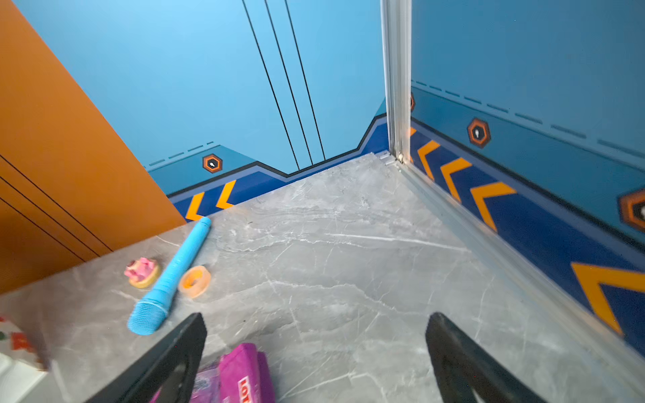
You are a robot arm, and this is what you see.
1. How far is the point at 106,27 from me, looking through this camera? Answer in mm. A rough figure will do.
Roughly 372 mm.
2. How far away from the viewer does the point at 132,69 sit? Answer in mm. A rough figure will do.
Roughly 408 mm.
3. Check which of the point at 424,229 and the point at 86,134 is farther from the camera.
The point at 86,134.
